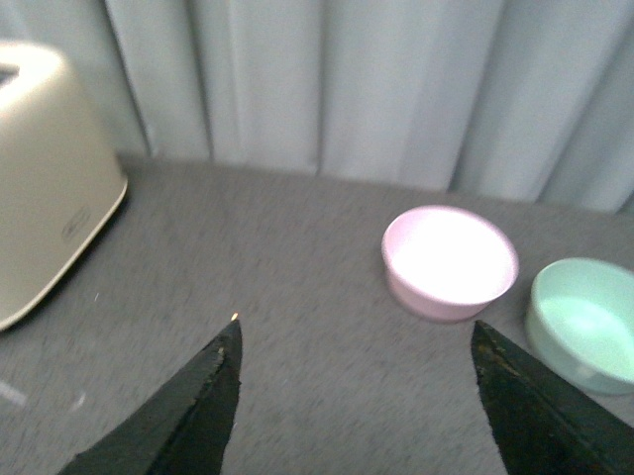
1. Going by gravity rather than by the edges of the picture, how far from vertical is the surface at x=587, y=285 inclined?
20°
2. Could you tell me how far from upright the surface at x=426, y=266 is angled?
83°
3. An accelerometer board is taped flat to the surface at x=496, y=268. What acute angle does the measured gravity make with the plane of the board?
31°
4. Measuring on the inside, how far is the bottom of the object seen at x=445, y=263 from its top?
4.5 cm
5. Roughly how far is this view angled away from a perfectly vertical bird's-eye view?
46°
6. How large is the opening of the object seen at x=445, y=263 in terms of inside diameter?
11.3 cm
